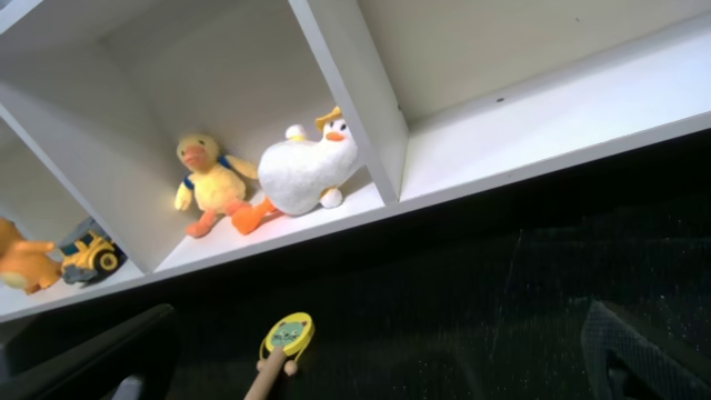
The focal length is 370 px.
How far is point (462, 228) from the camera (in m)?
0.39
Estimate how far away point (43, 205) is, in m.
0.67
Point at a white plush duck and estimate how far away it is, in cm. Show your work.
Pixel: (306, 167)
Endpoints: (276, 143), (306, 212)
Size in pixels = sqrt((306 - 276)^2 + (212 - 143)^2) = 75 px
Actual size: about 7.4 cm
Distance from the camera = focal length * actual size / size in pixels = 370 * 7.4 / 75 = 36.5 cm
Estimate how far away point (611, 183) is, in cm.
34.9
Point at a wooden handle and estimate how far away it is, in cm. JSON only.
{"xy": [266, 379], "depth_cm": 31.1}
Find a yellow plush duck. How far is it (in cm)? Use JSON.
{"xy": [206, 177], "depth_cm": 45.7}
